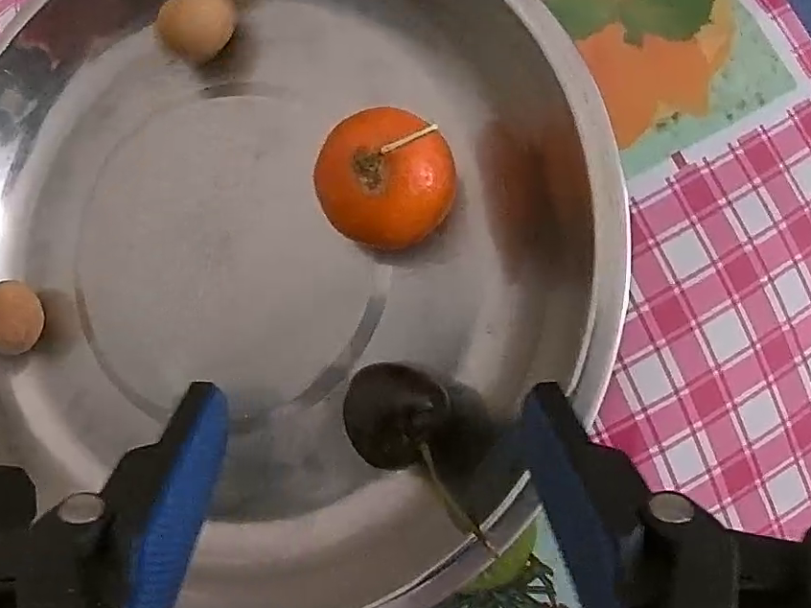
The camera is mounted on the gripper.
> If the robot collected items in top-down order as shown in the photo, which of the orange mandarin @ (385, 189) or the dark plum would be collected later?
the dark plum
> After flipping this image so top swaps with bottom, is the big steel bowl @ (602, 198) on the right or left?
right
